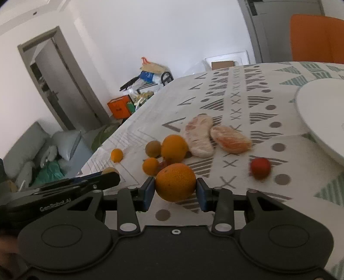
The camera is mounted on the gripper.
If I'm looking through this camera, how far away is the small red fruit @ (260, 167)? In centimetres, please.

I'd estimate 14.4 centimetres.

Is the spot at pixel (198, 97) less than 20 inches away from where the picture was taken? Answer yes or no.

Yes.

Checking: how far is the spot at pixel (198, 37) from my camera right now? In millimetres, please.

The spot at pixel (198, 37) sits about 1429 millimetres away.

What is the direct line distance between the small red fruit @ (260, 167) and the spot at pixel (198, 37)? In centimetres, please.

Around 170.3 centimetres, point to point.

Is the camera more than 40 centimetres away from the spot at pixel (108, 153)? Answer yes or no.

No.

